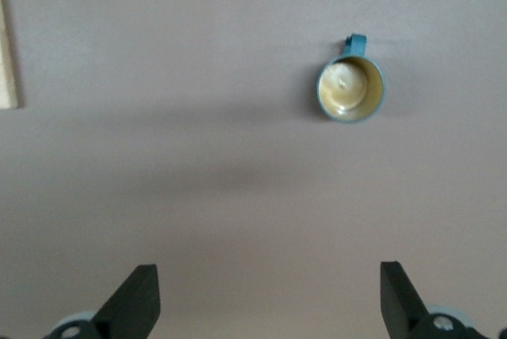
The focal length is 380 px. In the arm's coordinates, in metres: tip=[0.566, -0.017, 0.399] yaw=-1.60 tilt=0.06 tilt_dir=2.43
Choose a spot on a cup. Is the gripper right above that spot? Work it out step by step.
Cup: pixel (350, 82)
Going straight down, the gripper lands at: (295, 127)
Error right in the image ≈ 0.080 m
Error up in the image ≈ 0.064 m
Image right, in the arm's axes = (cos(yaw), sin(yaw)) = (cos(-1.60), sin(-1.60)) = (-0.029, -1.000)
Image up, in the arm's axes = (-sin(yaw), cos(yaw)) = (1.000, -0.029)
Move = error right × image right + error up × image up = 0.080 × (-0.029, -1.000) + 0.064 × (1.000, -0.029) = (0.062, -0.082) m
New position = tip + move = (0.566, -0.017) + (0.062, -0.082) = (0.628, -0.099) m
Distance to move = √(0.062² + (-0.082)²) = 0.103 m
Lined up (within 0.02 m)? 0.103 ≥ 0.02, so no
